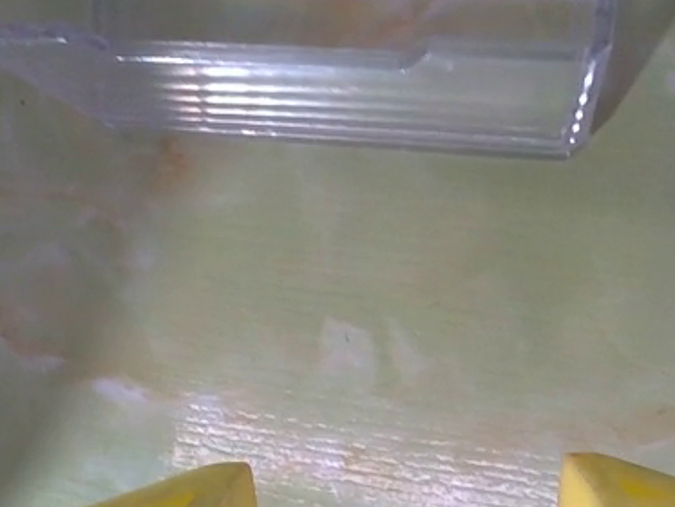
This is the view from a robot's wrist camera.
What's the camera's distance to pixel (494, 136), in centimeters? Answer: 13.6 centimeters
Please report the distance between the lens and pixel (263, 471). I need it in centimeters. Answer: 17.0 centimeters
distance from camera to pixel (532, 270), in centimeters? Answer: 14.1 centimeters
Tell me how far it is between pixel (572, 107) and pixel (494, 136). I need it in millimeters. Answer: 16 millimeters
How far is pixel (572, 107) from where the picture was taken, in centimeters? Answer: 13.0 centimeters
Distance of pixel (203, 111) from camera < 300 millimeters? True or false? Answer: True
